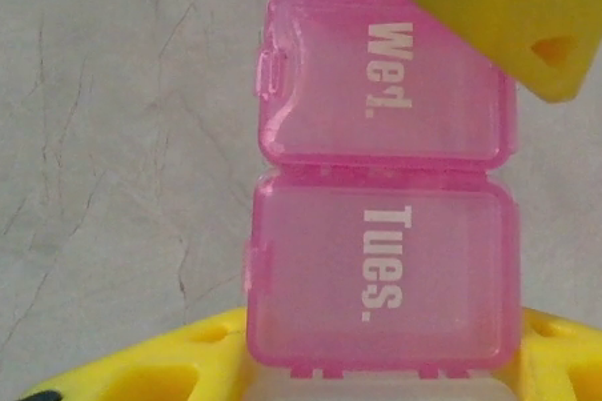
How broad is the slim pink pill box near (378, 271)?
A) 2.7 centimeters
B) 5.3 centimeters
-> A
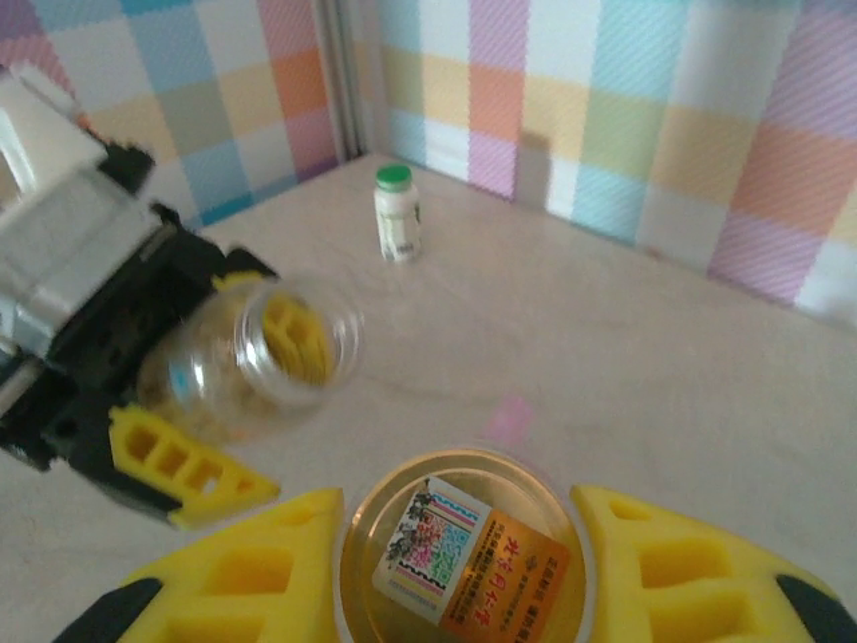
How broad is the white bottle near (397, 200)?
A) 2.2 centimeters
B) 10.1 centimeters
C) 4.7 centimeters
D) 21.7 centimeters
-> C
